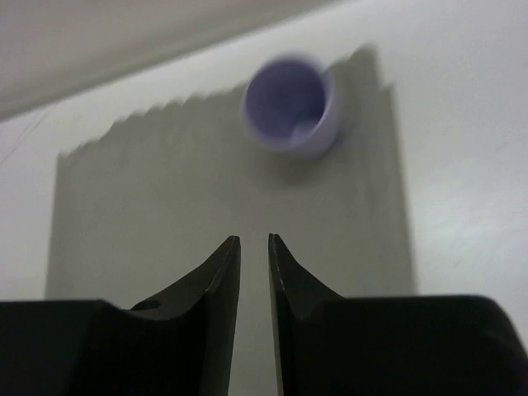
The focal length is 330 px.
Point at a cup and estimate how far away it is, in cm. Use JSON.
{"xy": [290, 109], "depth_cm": 32.8}
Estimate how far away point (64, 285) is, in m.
0.46
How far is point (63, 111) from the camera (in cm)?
55.3
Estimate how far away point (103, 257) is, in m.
0.44
